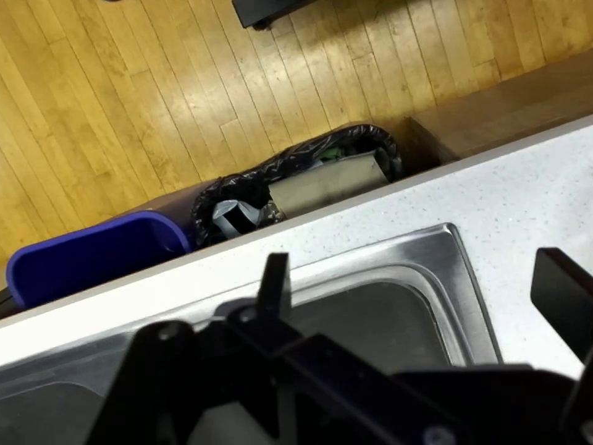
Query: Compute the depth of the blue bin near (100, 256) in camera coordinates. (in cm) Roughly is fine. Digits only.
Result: 103
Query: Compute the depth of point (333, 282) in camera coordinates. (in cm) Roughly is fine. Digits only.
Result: 44
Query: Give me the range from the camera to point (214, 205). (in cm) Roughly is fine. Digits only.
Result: 81
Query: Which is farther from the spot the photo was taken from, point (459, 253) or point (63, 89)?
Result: point (63, 89)
